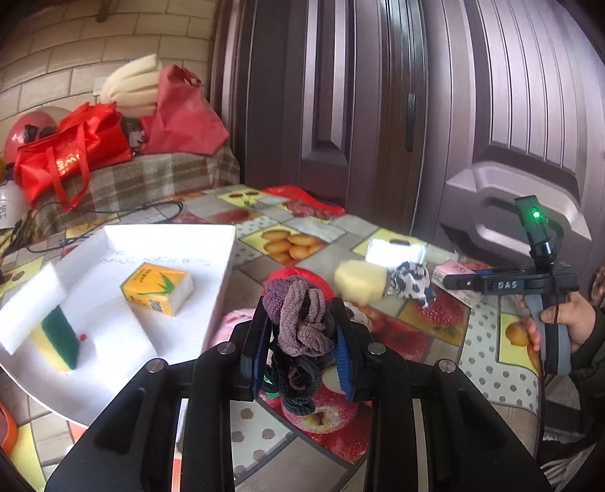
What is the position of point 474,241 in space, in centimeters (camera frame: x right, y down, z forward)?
(48.1, -1.3, 53.8)

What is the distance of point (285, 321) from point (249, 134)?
2.799ft

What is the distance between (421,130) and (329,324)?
53.5 centimetres

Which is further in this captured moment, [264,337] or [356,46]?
[356,46]

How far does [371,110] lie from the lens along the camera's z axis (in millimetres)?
632

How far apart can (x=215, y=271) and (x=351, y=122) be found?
0.655 m

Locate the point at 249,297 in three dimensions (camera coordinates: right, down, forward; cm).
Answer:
(-6.0, 5.9, 26.1)

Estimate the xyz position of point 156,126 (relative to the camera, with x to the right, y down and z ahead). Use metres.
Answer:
(-0.452, -0.373, 0.573)

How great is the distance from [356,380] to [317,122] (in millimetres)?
868

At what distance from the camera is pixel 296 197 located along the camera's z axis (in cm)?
87.8

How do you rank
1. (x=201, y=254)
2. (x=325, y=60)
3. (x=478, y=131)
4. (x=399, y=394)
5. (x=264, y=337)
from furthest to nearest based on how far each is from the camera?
(x=325, y=60), (x=478, y=131), (x=201, y=254), (x=264, y=337), (x=399, y=394)

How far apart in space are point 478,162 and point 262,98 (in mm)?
764

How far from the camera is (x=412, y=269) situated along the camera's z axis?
0.847 feet

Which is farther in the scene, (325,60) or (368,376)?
(325,60)

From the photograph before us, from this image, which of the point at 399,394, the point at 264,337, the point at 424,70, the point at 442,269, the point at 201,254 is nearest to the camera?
the point at 399,394

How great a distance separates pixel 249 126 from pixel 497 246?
0.898 m

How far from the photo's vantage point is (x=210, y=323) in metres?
0.166

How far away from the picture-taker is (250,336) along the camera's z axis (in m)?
0.082

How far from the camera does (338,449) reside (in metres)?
0.114

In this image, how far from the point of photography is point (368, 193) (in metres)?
0.731

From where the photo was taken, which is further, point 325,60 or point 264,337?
point 325,60

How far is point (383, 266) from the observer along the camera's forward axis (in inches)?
11.84

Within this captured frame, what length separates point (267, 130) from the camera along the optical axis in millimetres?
843
